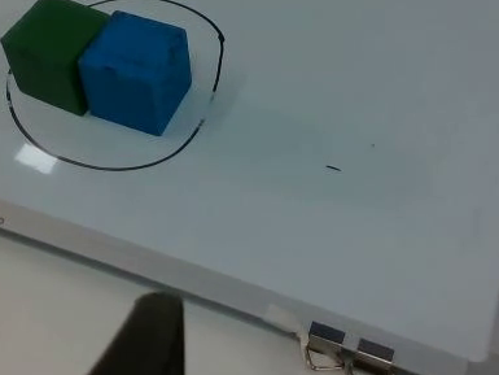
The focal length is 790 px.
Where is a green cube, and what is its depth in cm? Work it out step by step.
Pixel: (47, 40)
Opposite edges: (35, 98), (70, 1)
Apparent size = sqrt((70 - 35)^2 + (98 - 1)^2) = 103 px
Actual size: about 6.4 cm
Depth = focal length * actual size / apparent size = 790 * 6.4 / 103 = 49.1 cm
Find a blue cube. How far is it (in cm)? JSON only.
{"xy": [134, 68], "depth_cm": 45.2}
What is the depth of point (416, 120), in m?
0.483
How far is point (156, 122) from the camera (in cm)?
47.2
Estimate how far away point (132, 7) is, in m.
0.565
